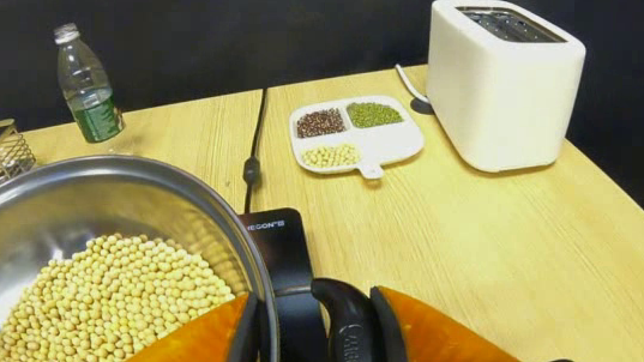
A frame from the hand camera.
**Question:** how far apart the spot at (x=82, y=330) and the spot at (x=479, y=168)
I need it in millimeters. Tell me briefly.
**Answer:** 386 mm or so.

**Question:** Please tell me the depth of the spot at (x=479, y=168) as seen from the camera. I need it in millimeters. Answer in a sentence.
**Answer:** I'd estimate 384 mm.

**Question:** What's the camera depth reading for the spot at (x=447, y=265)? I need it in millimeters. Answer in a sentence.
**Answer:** That's 313 mm.

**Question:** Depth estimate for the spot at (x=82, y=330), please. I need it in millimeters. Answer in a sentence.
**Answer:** It's 186 mm away.

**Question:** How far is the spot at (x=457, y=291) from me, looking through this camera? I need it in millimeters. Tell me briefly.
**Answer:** 289 mm from the camera.

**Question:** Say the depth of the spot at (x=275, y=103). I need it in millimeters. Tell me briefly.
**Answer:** Looks like 591 mm.

